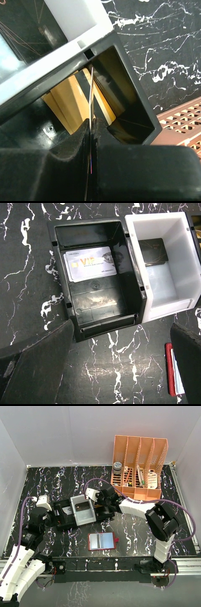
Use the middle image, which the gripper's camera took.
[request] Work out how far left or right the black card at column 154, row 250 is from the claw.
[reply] 0.07 meters right
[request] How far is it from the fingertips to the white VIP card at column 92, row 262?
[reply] 0.20 meters
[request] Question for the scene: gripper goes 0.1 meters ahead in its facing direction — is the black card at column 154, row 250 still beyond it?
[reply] yes
